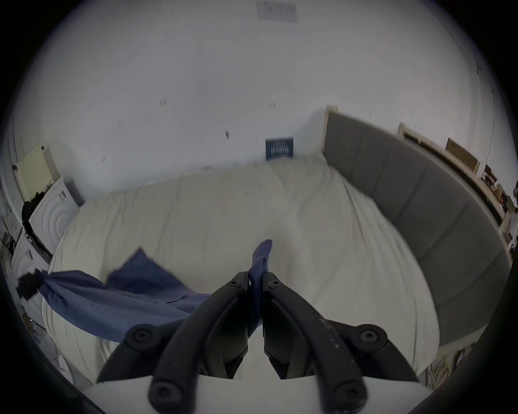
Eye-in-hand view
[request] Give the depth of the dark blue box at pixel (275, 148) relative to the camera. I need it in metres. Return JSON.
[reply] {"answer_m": 0.898}
